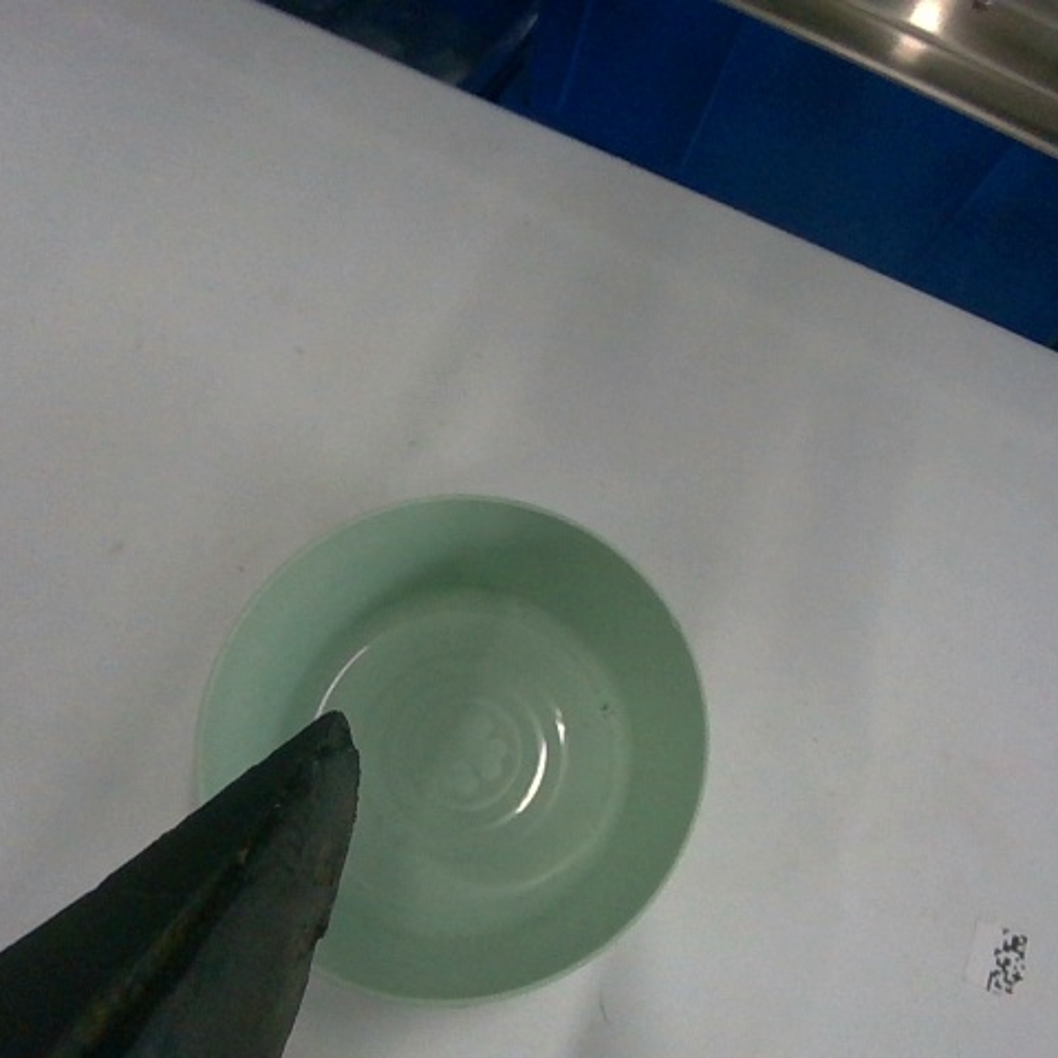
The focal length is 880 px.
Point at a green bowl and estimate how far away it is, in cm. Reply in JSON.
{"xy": [503, 662], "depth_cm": 25.8}
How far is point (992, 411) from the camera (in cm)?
34.1
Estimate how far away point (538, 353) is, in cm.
30.4
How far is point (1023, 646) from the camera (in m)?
0.30
